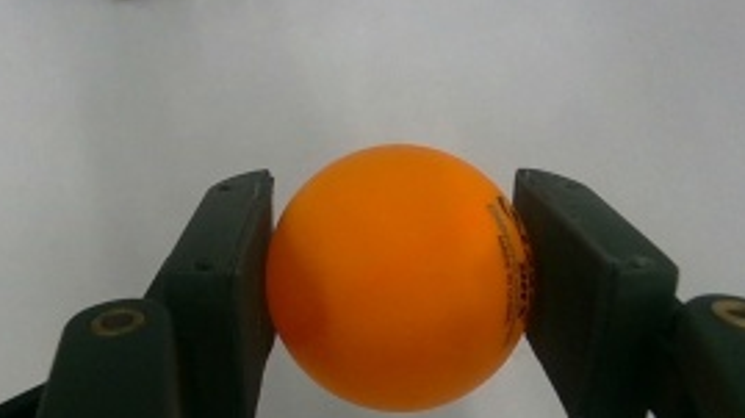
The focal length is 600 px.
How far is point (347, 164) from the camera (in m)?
0.096
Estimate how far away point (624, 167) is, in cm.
16.7
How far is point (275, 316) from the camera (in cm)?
9.4
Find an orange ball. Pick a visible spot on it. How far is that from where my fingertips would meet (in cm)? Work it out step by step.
Where the fingertips would meet: pixel (398, 267), depth ≈ 11.2 cm
Orange ball: pixel (397, 264), depth ≈ 8.5 cm
Forward = object depth − fingertip depth = 8.5 − 11.2 = -2.7 cm
Right of the fingertips ≈ -0.2 cm
Down from the fingertips ≈ -0.2 cm
Straight-line distance = √(forward² + right² + down²) = √((-2.7)² + (-0.2)² + (-0.2)²) = 2.7 cm
